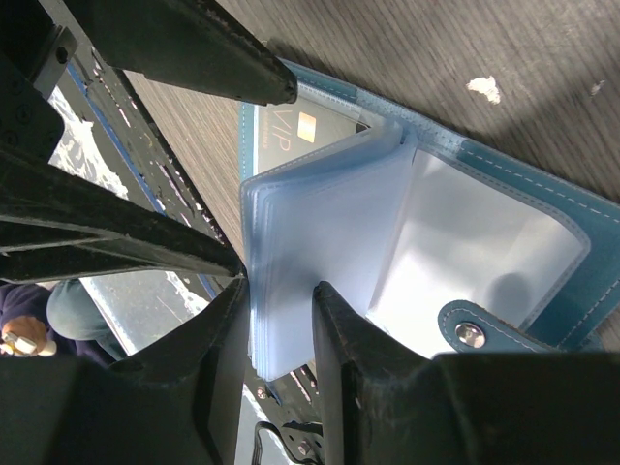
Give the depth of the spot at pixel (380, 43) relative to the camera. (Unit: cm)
14.0 cm
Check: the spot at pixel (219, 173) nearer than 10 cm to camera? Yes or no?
No
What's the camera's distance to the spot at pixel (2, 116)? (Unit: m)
0.121 m
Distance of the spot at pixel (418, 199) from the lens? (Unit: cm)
15.0 cm
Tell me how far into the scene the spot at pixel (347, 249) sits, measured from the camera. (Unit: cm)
14.9 cm
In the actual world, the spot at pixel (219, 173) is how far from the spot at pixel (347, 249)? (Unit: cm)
12.5 cm
